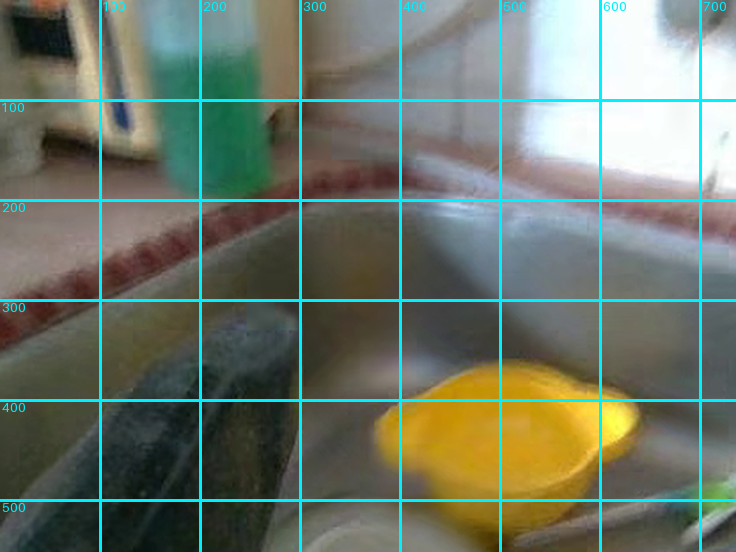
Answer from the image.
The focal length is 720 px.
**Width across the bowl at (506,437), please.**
0.101 metres

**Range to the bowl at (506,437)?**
0.391 metres

